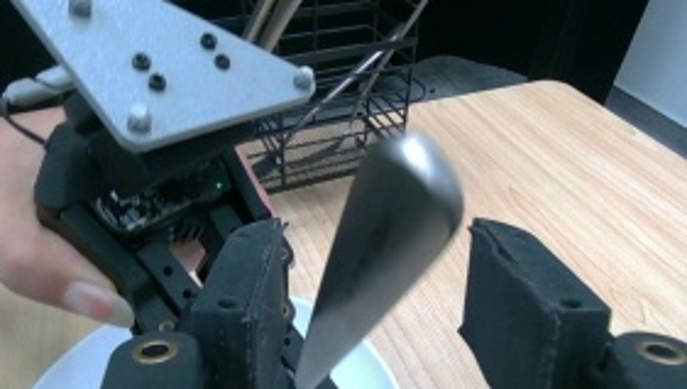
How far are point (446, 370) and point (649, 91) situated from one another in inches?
66.78

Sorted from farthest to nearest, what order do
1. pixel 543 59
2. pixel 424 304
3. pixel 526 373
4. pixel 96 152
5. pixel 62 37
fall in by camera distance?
pixel 543 59
pixel 424 304
pixel 96 152
pixel 62 37
pixel 526 373

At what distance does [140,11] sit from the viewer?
0.152 meters

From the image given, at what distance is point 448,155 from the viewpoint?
1.643 ft

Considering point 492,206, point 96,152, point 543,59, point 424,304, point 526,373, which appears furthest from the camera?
point 543,59

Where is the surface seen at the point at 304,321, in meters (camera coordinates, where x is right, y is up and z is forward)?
(-0.023, -0.076, 0.312)

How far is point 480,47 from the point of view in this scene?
1.720 m

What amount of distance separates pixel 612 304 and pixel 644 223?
103 mm

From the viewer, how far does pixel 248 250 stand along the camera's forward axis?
0.292 ft

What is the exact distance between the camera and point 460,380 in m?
0.309

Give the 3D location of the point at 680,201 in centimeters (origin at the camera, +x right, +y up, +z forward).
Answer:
(28.4, -0.7, 45.2)

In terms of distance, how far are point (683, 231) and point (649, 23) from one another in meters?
1.478

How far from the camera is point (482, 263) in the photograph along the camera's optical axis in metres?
0.093

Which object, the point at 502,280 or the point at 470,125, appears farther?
the point at 470,125

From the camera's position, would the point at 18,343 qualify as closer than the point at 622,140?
Yes

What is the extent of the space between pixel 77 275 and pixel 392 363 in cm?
20.3

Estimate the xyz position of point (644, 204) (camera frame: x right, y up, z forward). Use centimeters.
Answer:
(25.1, -0.9, 44.8)

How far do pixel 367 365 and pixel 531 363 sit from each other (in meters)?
0.225

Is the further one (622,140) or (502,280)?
(622,140)

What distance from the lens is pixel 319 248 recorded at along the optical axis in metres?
0.396

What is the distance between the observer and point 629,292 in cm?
36.8

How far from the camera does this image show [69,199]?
0.553 ft
